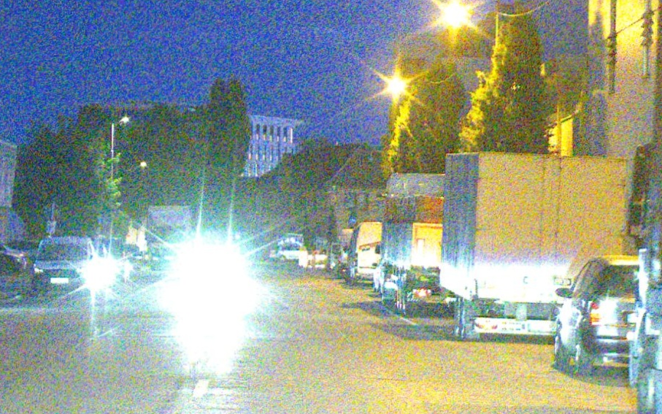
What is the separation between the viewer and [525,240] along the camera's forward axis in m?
42.8

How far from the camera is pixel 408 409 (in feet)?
81.0

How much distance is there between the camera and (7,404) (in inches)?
947

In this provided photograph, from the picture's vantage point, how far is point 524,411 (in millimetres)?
25274

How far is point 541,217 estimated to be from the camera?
42817 millimetres
